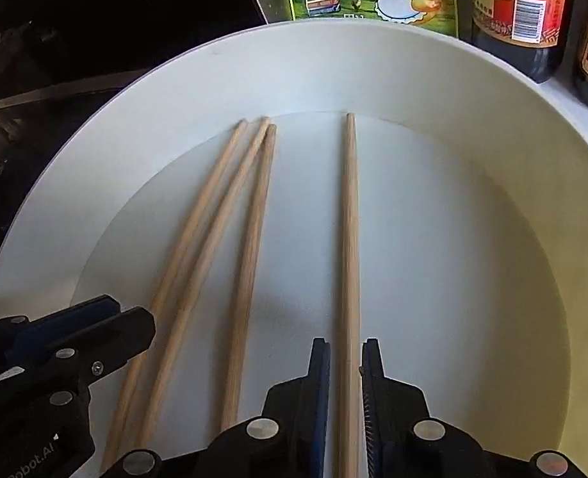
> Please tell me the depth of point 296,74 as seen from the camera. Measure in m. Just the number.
0.193
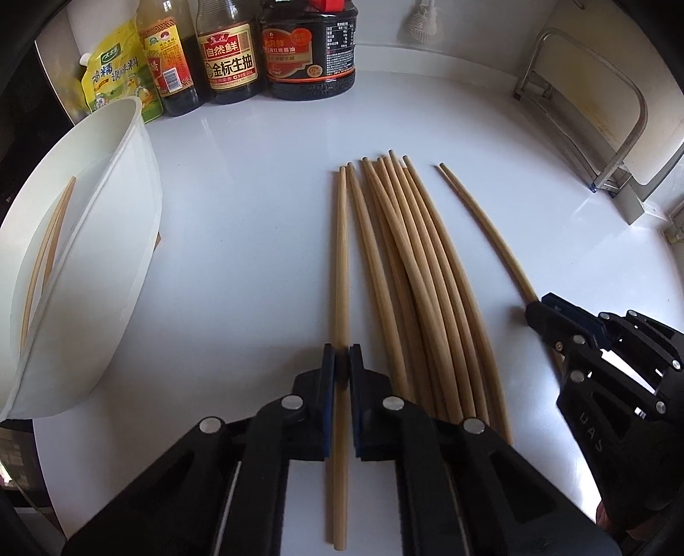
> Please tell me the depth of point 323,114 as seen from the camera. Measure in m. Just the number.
0.213
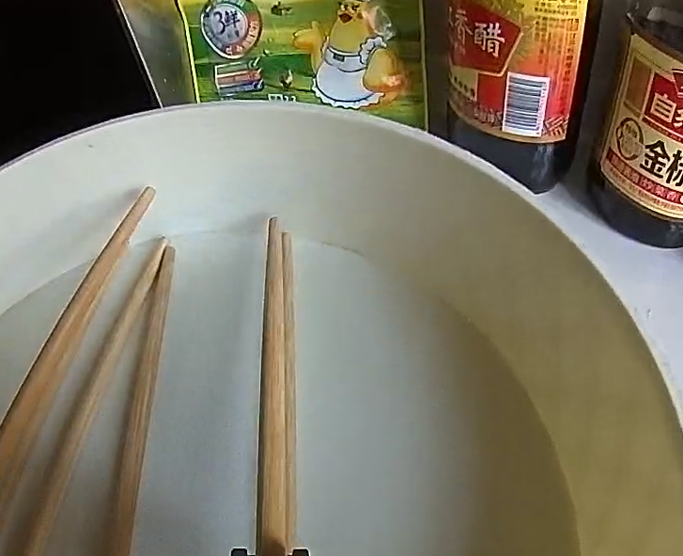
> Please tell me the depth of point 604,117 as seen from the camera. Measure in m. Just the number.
0.241
